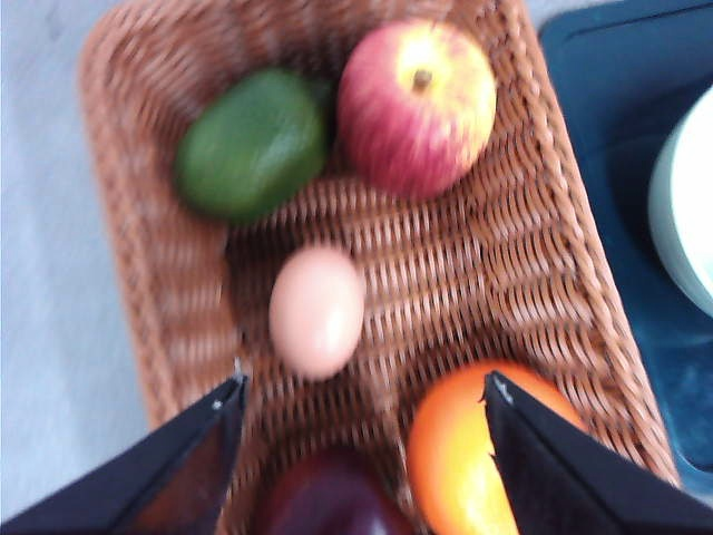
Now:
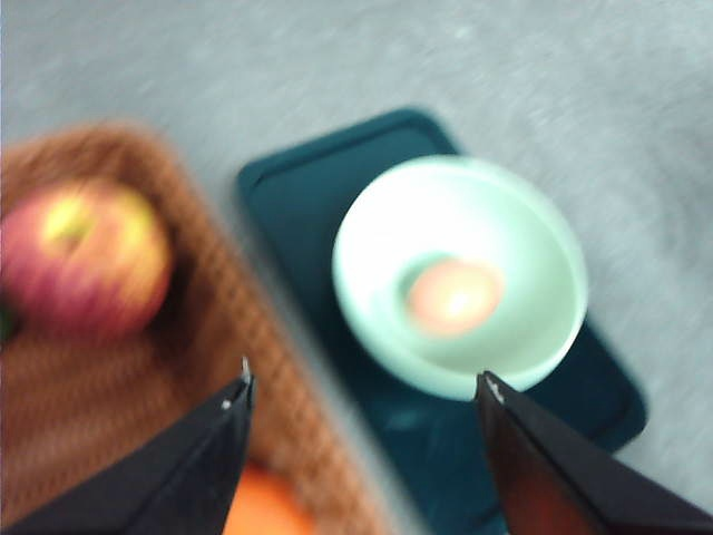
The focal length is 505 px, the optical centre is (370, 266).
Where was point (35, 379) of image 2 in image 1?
[331, 218]
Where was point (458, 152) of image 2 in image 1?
out of view
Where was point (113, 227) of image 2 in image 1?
[468, 82]
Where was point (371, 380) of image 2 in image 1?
[647, 296]
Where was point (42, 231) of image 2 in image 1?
[399, 73]
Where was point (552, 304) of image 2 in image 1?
out of view
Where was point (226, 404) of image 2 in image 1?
on the gripper
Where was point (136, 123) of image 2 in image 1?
out of view
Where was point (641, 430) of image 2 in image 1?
out of view
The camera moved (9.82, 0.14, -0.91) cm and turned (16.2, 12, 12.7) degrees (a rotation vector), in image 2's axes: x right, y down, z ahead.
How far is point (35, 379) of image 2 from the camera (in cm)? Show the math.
In image 1: (331, 218)
Lens distortion: small
With the camera's turn undone = (331, 218) rotated by (-16.2, -12, -12.7) degrees = (226, 385)
Shift in x = 226 - 35 = 191 px
Pixels from centre = 226 - 370 = -144 px
Depth = (focal length × move right - pixels from centre × move ahead) / shift = (505 × 9.82 - (-144) × (-0.91)) / 191 = (4959.1 - 131.04) / 191 = 4828.06 / 191 = 25.3 cm
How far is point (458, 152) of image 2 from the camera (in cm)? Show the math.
In image 1: out of view, so can't triangulate
Depth by eye ≈ 37.9 cm
